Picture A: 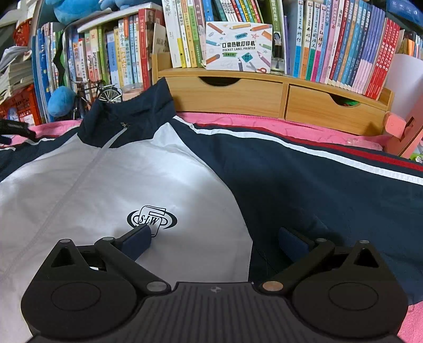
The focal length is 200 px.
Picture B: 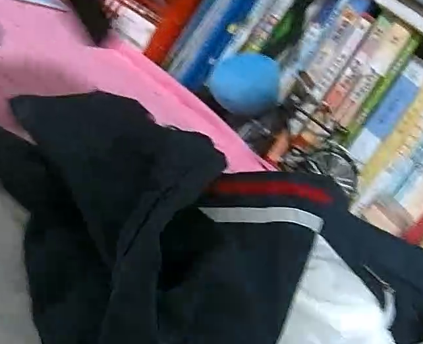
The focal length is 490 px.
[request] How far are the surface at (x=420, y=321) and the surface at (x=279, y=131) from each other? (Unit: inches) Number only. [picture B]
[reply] 10.7
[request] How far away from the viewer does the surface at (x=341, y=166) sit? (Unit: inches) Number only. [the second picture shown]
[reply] 21.5
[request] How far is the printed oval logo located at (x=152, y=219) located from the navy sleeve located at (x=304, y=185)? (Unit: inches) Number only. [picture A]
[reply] 5.5
